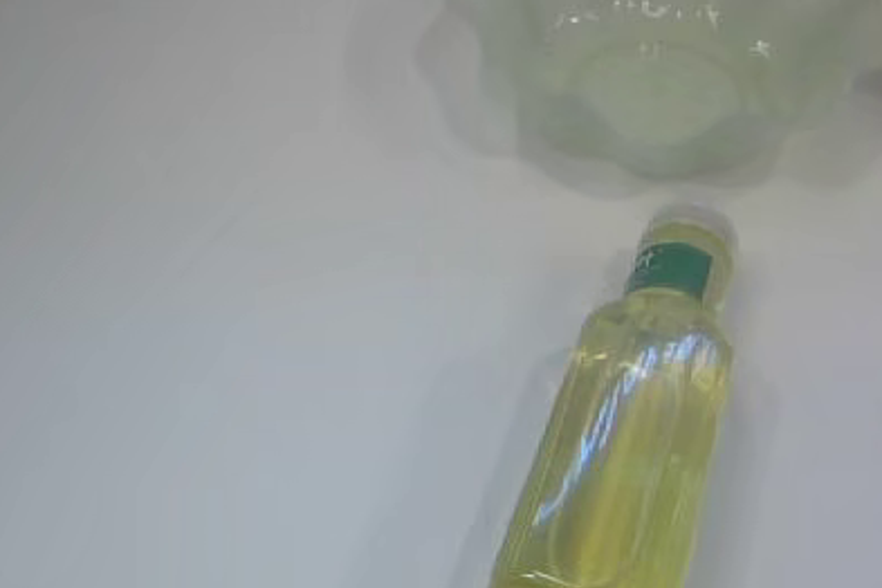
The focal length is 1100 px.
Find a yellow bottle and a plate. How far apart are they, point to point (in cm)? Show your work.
Yellow bottle: pixel (627, 467), depth ≈ 36.9 cm
Plate: pixel (663, 39), depth ≈ 61.4 cm
Difference across the image ≈ 22.9 cm
Depth difference = 61.4 − 36.9 = 24.5 cm
Straight-line distance = √(difference across the image² + depth difference²) = √(22.9² + 24.5²) = 33.5 cm
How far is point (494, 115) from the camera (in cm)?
57.4
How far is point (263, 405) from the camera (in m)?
0.45
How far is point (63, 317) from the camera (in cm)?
47.1
